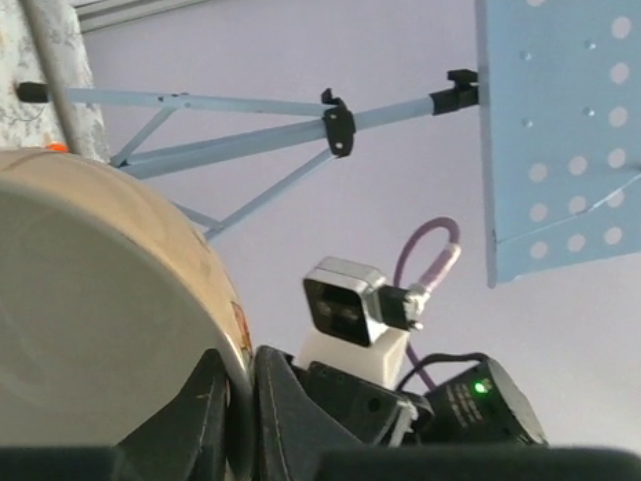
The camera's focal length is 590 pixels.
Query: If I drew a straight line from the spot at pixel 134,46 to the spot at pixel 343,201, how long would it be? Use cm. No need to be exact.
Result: 37 centimetres.
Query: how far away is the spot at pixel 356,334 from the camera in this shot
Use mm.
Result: 334 millimetres.
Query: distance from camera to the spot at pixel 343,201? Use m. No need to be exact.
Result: 0.85 metres.
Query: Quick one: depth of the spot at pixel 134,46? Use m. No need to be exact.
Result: 0.83 metres.
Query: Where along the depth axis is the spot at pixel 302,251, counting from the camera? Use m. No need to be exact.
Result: 0.86 metres.
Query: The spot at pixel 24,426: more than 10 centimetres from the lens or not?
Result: Yes.
